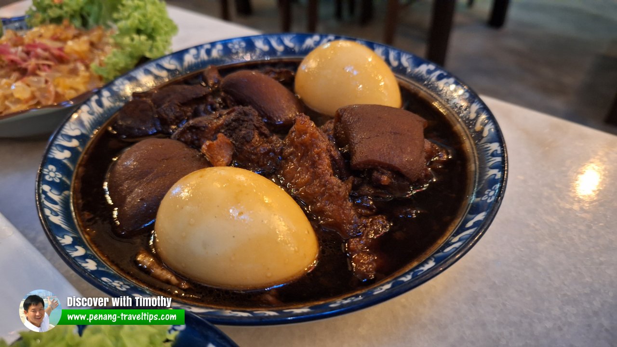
the peeled boiled egg at 233,231 z-depth:
18 centimeters
d(the braised meat chunk at 328,193, the peeled boiled egg at 233,231):
4 centimeters
estimated width of the peeled boiled egg at 233,231:
4 centimeters
